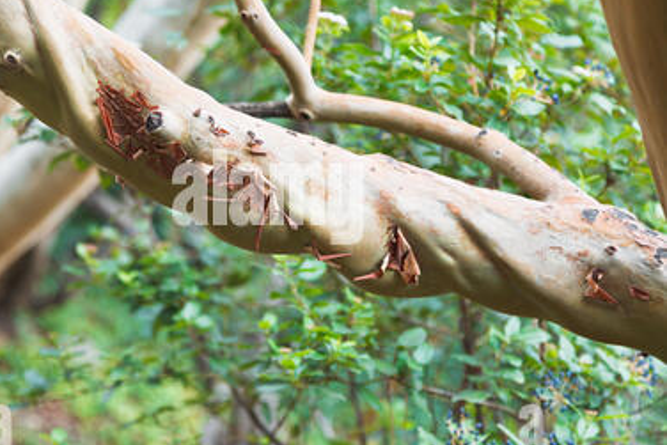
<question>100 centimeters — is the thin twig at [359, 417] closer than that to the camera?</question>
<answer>No</answer>
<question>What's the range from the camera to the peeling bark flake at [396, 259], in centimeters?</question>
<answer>135.1 centimeters</answer>
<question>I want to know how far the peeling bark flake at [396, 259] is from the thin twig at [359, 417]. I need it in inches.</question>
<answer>32.6 inches</answer>
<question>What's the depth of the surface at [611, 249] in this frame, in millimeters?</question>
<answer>1337 millimeters</answer>
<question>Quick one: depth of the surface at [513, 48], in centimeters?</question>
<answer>178.7 centimeters</answer>
